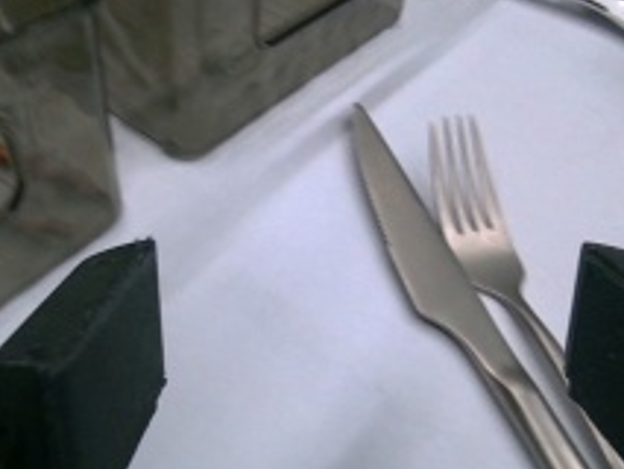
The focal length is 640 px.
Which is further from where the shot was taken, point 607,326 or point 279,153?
point 279,153

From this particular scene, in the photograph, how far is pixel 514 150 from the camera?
256mm

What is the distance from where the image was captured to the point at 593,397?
9.3 cm

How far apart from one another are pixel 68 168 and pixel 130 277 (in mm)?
99

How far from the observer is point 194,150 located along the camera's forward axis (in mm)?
229

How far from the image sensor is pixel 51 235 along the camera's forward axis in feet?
0.599

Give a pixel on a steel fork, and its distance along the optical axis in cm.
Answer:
[487, 250], 21.3 cm

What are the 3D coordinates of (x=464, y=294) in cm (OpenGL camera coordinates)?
(4.7, -1.9, -19.8)

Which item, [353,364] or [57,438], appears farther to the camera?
[353,364]

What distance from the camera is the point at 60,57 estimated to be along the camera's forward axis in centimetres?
15.2

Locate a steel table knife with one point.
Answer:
(429, 265)

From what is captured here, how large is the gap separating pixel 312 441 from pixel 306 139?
0.120 m

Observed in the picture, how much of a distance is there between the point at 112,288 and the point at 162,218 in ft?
0.428

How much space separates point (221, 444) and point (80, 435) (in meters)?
0.099

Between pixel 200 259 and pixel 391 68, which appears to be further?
pixel 391 68

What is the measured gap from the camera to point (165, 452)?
160 millimetres

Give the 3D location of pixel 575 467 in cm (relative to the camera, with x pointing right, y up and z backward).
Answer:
(6.8, -6.0, -16.2)

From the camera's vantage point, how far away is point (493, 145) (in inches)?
10.11

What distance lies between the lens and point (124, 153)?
0.229 m
